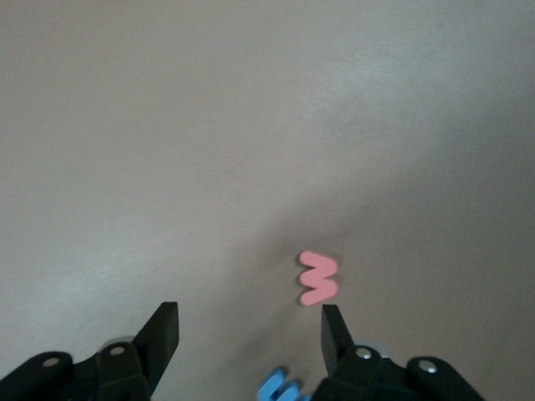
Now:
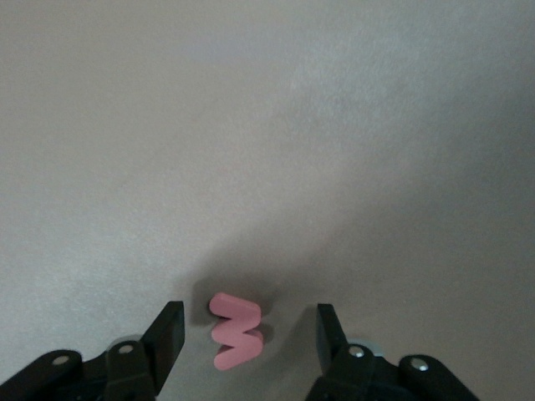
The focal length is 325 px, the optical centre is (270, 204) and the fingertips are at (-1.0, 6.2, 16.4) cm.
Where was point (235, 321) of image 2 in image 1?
[317, 269]
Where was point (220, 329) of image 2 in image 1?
[306, 275]
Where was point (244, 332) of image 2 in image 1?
[324, 277]
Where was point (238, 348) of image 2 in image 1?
[319, 289]
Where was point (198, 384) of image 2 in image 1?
[286, 318]
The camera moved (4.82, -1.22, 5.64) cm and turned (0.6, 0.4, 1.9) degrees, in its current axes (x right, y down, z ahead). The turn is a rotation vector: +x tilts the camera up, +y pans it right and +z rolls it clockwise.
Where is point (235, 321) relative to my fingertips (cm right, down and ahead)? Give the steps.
Match in image 1: (317, 269)
Lens distortion: small
Corrected for the turn = (317, 269) rotated by (-0.6, -0.4, -1.9) degrees = (317, 271)
Shift in x = 317 - 235 = 82 px
Pixels from centre = 317 - 270 = 47 px
Depth = (focal length * move right - pixels from centre * move ahead) / shift = (325 * 4.82 - 47 * 5.64) / 82 = (1566.5 - 265.08) / 82 = 1301.42 / 82 = 15.9 cm
Right of the camera = (x - centre x) * depth / focal length = (235 - 270) * 15.9 / 325 = -1.7 cm
Down from the camera = (y - centre y) * depth / focal length = (321 - 204) * 15.9 / 325 = 5.7 cm
Offset = (right, down, depth) - fingertips = (-1.7, 5.7, 15.9) - (-1.0, 6.2, 16.4) = (-0.7, -0.5, -0.5) cm
Between the fingers? yes
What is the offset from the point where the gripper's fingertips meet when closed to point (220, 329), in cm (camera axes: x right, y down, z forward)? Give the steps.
Match in image 1: (306, 275)
Lens distortion: small
Corrected for the turn = (306, 275) rotated by (-0.6, -0.4, -1.9) degrees = (306, 277)
Shift in x = 306 - 220 = 86 px
Pixels from centre = 306 - 270 = 36 px
Depth = (focal length * move right - pixels from centre * move ahead) / shift = (325 * 4.82 - 36 * 5.64) / 86 = (1566.5 - 203.04) / 86 = 1363.46 / 86 = 15.9 cm
Right of the camera = (x - centre x) * depth / focal length = (220 - 270) * 15.9 / 325 = -2.4 cm
Down from the camera = (y - centre y) * depth / focal length = (329 - 204) * 15.9 / 325 = 6.1 cm
Offset = (right, down, depth) - fingertips = (-2.4, 6.1, 15.9) - (-1.0, 6.2, 16.4) = (-1.4, -0.1, -0.5) cm
Between the fingers? yes
